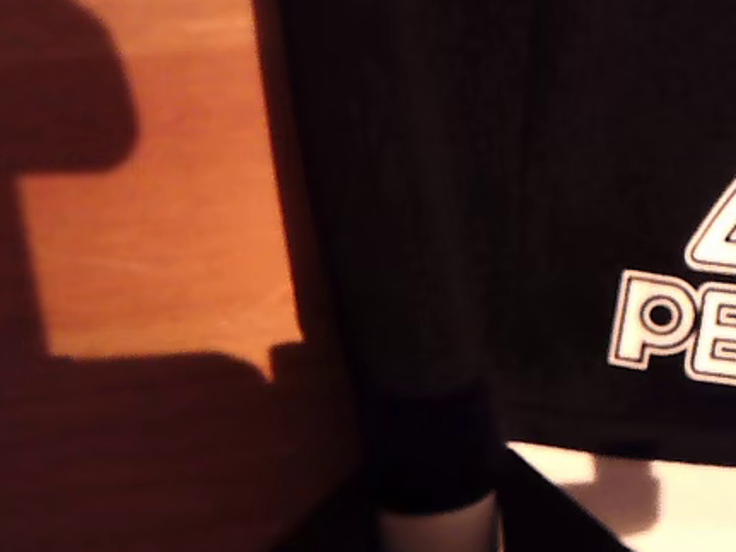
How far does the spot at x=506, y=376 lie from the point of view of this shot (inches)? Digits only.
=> 4.9
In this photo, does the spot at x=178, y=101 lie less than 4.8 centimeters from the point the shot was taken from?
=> no
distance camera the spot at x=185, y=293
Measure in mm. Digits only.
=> 123
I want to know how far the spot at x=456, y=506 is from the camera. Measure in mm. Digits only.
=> 106
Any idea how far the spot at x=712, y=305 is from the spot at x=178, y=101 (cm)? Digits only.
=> 8.9
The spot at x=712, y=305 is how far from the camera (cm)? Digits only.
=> 12.3
